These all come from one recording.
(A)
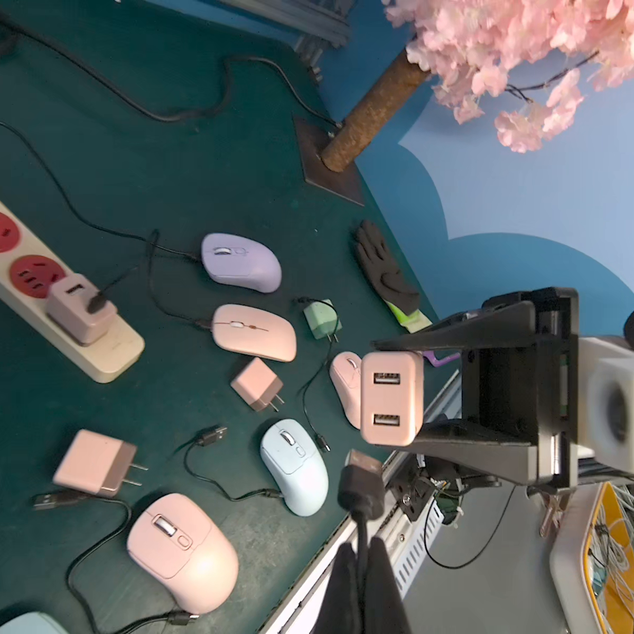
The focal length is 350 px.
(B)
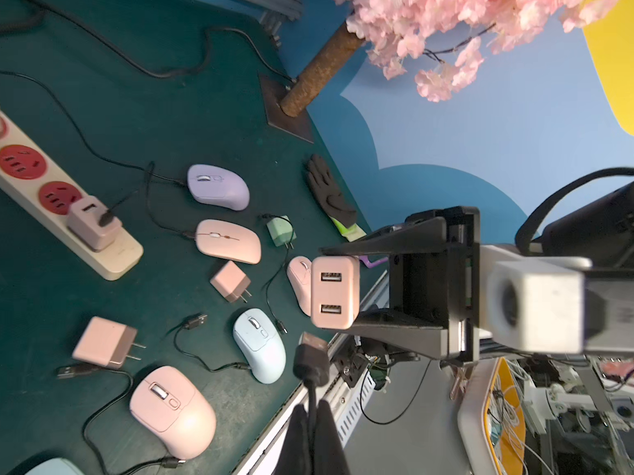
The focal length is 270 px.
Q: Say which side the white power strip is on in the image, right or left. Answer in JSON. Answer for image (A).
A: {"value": "left"}
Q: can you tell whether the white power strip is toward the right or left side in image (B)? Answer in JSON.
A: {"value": "left"}
